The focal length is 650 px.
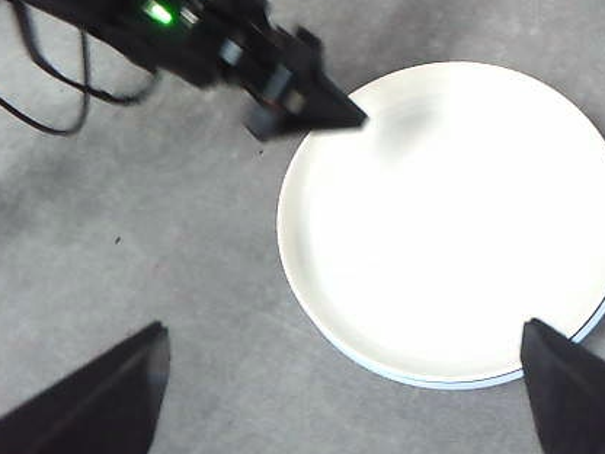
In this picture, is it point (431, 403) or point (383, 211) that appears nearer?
point (431, 403)

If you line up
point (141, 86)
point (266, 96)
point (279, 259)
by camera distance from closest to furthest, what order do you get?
point (266, 96) → point (279, 259) → point (141, 86)

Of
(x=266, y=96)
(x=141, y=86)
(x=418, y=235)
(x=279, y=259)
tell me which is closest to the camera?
(x=266, y=96)

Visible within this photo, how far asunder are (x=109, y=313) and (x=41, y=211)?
119 millimetres

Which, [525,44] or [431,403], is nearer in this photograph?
[431,403]

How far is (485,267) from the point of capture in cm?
38.6

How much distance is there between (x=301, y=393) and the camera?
39.3cm

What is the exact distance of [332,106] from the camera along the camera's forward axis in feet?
1.24

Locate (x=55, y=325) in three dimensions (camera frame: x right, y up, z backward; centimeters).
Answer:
(-17.0, -6.7, -47.3)

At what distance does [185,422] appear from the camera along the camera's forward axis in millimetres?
408

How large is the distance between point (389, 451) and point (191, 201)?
0.738 feet

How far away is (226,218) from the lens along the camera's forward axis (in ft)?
1.53

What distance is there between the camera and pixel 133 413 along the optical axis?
10.8 centimetres

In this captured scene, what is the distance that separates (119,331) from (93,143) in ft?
0.56

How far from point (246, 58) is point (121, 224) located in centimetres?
20.6

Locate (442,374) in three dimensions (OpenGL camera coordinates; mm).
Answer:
(75, -79, -351)

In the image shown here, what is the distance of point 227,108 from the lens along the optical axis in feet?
1.69

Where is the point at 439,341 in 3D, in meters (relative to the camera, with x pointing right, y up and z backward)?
(0.078, -0.065, -0.373)

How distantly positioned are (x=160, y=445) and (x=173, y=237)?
5.48 inches

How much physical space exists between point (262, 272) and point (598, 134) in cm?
22.6

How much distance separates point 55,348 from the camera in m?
0.46

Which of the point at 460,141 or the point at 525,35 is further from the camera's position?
the point at 525,35

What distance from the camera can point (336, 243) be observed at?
1.374 ft
